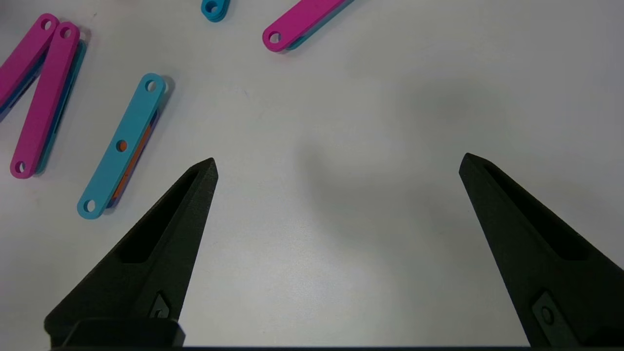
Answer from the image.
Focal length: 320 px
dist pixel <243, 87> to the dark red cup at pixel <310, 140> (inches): Not visible.
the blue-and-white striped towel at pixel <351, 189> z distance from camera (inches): No blue-and-white striped towel visible.
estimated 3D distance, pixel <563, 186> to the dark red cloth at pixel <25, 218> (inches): Not found.
the blue bar at pixel <122, 146> depth (from camera) (inches): 9
